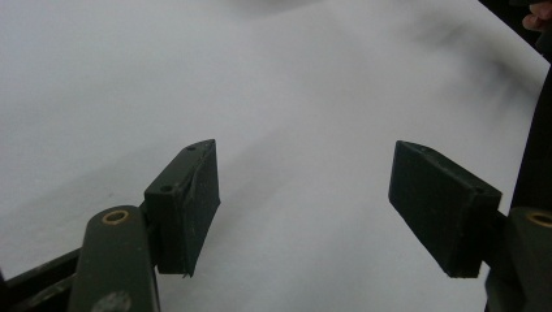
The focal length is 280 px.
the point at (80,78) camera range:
14.4 centimetres
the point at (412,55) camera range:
28.8 centimetres
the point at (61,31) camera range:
15.2 centimetres
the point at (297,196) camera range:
16.1 centimetres
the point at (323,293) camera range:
14.1 centimetres
